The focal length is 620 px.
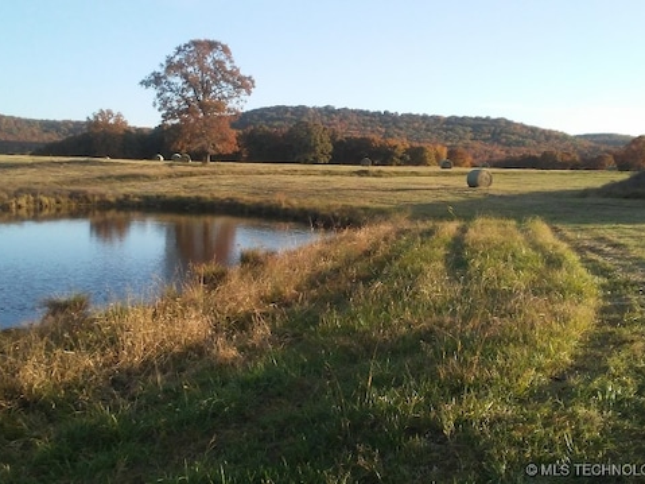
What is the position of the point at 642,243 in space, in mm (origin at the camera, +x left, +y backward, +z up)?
(-7076, -13971, -30)

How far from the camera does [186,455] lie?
478cm

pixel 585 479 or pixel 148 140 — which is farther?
pixel 148 140

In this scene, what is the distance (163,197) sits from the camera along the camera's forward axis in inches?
1289

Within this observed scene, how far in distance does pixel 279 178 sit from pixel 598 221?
24578 mm

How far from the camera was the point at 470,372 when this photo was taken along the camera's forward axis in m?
5.23

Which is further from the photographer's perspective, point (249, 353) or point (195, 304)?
point (195, 304)

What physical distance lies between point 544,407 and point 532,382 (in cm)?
55

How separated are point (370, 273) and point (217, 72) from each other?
38.9 metres

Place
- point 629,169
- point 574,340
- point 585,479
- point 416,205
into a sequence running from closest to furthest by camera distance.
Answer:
point 585,479 < point 574,340 < point 416,205 < point 629,169

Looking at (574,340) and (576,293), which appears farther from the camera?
(576,293)

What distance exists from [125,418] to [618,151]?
7797 centimetres

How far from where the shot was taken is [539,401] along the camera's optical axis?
15.9 ft

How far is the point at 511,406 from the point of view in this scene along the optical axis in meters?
4.72

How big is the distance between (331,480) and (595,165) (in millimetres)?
67397

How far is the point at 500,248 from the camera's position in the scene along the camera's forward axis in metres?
12.3

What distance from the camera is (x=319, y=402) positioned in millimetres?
5122

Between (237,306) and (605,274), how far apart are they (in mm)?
5991

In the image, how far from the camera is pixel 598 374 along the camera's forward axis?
5.39 metres

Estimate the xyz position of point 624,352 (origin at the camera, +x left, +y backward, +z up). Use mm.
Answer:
(-2821, -5912, -1033)

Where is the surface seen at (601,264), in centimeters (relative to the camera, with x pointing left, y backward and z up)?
(-494, -1121, -41)

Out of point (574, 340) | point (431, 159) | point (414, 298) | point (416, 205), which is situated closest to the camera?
point (574, 340)

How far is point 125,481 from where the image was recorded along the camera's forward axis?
4.50 metres
